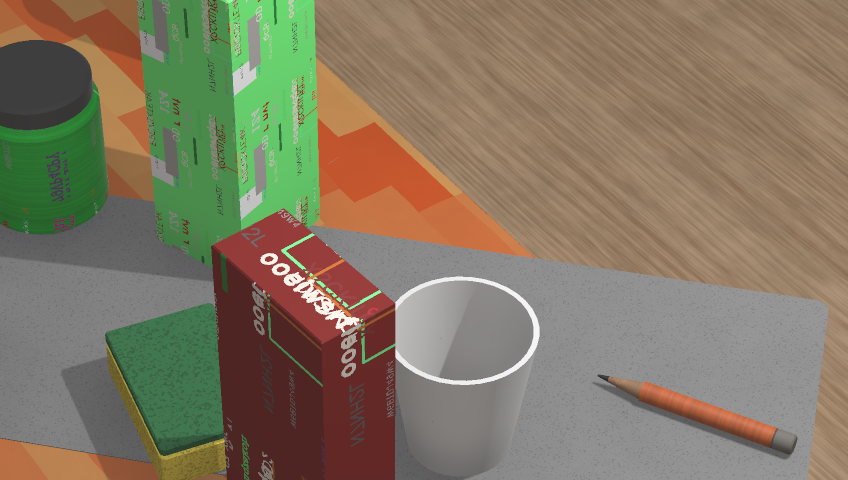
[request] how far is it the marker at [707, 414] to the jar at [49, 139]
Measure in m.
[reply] 0.40 meters.
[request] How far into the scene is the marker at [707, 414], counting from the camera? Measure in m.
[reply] 1.31 meters.
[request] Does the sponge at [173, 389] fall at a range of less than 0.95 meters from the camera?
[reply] No.
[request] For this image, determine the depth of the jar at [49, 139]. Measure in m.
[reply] 1.37 meters.
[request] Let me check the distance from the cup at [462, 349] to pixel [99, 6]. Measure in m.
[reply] 0.43 meters.
